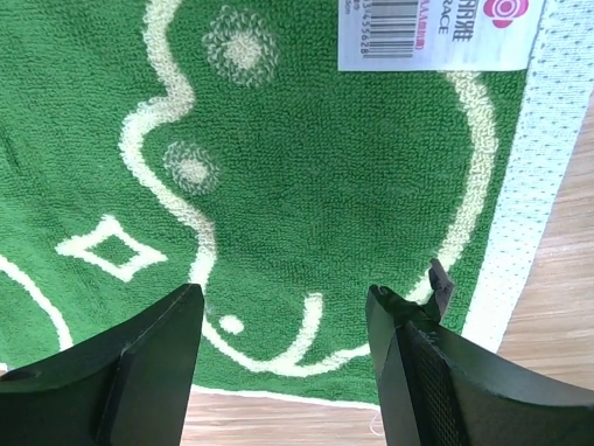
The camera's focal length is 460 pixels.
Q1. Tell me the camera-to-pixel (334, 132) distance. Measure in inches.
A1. 5.5 in, roughly.

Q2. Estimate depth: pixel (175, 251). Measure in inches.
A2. I'd say 7.1 in.

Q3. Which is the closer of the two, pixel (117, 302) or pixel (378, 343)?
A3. It looks like pixel (378, 343) is nearer.

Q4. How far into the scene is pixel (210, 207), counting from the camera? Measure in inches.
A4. 6.4 in, roughly.

